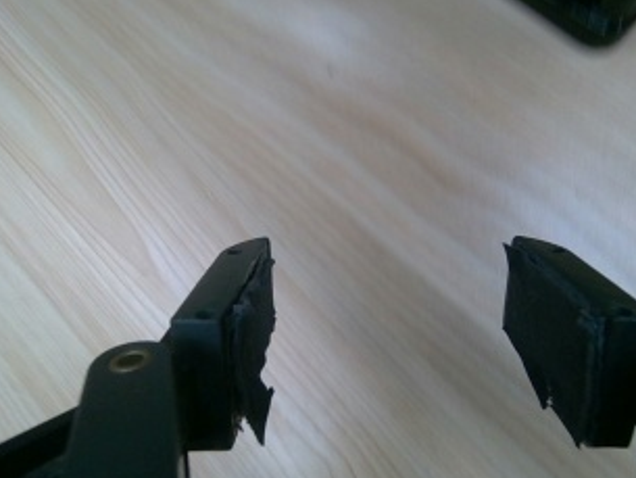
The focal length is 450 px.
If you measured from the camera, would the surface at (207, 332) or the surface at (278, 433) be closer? surface at (207, 332)
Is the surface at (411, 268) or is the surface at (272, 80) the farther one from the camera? surface at (272, 80)
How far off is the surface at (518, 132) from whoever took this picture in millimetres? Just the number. 176
